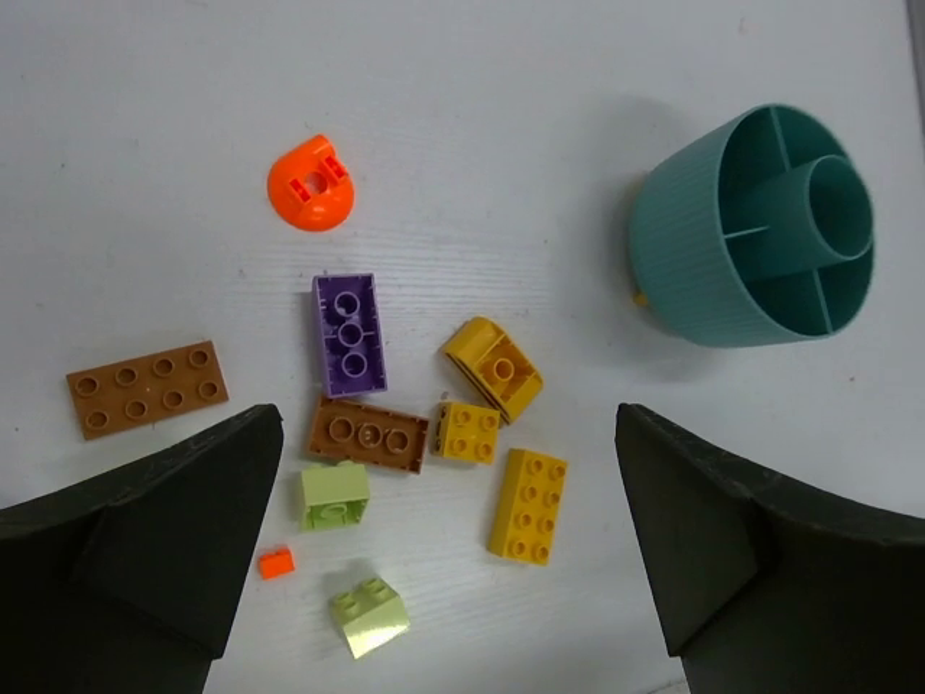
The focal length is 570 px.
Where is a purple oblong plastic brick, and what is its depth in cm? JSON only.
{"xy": [344, 297], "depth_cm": 30.1}
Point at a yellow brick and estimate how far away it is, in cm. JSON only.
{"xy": [535, 477], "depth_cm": 33.6}
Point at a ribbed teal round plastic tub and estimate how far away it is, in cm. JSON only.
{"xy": [753, 223], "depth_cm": 34.7}
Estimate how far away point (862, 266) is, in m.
0.38
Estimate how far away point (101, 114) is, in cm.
27.7
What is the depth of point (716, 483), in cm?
9.1
